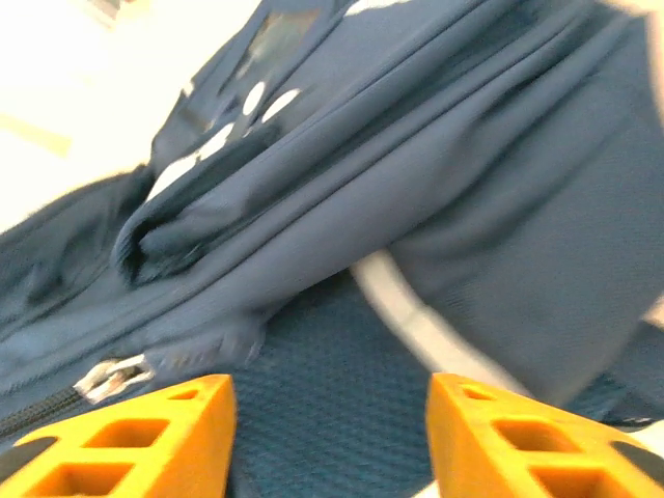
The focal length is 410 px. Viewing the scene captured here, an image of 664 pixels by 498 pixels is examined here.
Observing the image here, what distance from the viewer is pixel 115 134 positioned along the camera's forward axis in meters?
0.531

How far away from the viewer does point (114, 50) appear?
0.613 m

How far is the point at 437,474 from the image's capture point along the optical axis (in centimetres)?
8.9

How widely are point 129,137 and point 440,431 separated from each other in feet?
1.757

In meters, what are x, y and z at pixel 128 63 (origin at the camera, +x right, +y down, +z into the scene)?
(-0.291, -0.261, 0.568)

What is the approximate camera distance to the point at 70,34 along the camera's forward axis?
1.998 ft

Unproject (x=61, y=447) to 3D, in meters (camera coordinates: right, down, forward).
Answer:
(-0.042, 0.031, 0.062)

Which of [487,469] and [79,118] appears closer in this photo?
[487,469]

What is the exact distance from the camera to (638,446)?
63 millimetres

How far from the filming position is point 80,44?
2.040 ft

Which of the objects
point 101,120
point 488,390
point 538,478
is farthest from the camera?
point 101,120

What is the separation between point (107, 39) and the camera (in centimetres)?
64.7

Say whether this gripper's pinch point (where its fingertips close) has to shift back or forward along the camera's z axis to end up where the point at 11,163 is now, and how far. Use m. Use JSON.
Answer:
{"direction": "forward", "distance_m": 0.492}

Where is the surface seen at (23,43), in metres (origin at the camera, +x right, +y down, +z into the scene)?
(-0.441, -0.291, 0.571)

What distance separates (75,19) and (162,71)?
251 millimetres

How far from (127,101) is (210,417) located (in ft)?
1.880

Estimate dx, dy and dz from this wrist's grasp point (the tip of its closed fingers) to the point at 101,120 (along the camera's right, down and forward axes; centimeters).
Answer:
(-33.3, -21.7, 47.9)

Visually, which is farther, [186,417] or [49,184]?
[49,184]

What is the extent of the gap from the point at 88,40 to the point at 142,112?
0.251 metres

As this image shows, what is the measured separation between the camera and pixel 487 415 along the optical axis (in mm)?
72

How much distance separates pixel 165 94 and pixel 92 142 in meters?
0.174

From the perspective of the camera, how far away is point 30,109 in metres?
0.590

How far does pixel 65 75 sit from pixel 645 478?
779 mm

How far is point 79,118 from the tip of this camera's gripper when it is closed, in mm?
713

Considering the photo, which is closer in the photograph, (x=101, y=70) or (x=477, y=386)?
(x=477, y=386)

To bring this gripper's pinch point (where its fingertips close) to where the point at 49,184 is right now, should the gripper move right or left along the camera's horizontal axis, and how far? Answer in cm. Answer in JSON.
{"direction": "left", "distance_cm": 44.6}

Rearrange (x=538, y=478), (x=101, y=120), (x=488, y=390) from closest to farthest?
(x=538, y=478) → (x=488, y=390) → (x=101, y=120)
